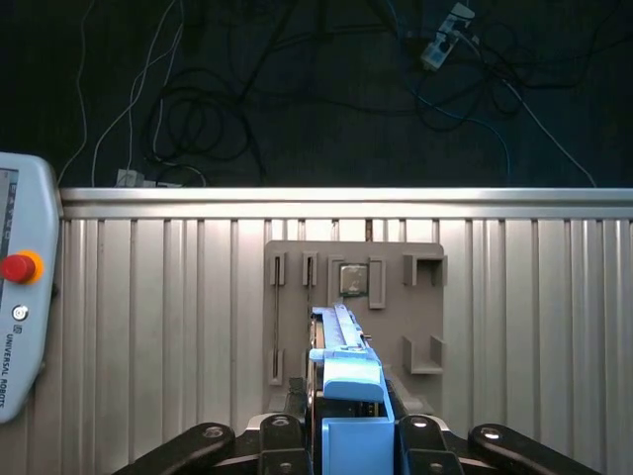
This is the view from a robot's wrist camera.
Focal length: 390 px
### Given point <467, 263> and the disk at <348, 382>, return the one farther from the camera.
I'd go with point <467, 263>.

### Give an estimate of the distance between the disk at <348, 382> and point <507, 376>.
That's roughly 41.7 centimeters.

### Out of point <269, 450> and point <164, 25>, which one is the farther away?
Looks like point <164, 25>.

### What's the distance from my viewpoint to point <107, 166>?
It's roughly 128.4 centimeters from the lens.

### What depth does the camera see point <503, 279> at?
46.2 centimeters.

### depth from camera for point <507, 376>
45.8 centimeters.

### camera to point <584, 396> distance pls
Its depth is about 45.7 centimeters.

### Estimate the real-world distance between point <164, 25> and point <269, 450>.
Looks like 150.7 centimeters.

